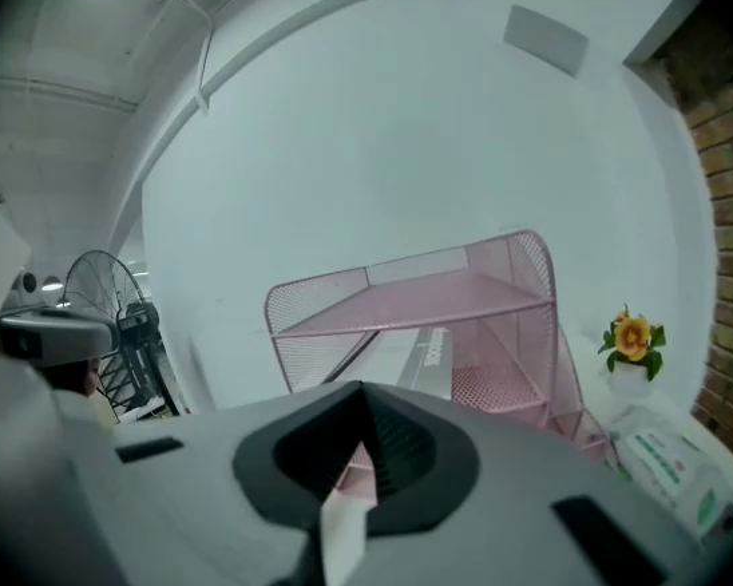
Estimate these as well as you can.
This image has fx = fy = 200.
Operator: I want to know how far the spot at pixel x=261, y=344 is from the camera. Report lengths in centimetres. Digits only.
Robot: 70.0
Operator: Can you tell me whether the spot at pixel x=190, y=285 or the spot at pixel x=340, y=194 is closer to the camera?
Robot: spot at pixel x=340, y=194
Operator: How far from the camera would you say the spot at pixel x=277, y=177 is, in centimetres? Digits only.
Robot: 55.5
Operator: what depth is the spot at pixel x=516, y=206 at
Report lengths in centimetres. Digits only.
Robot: 37.2
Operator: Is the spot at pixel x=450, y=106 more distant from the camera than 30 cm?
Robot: Yes.
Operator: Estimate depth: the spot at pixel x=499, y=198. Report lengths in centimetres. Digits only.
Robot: 38.2
